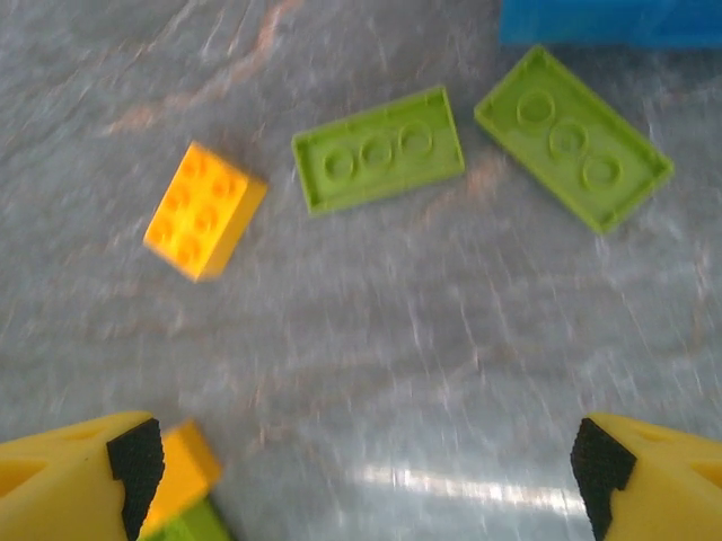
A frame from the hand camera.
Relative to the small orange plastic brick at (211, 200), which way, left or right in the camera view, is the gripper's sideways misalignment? right
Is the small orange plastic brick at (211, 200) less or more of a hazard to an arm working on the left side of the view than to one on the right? more
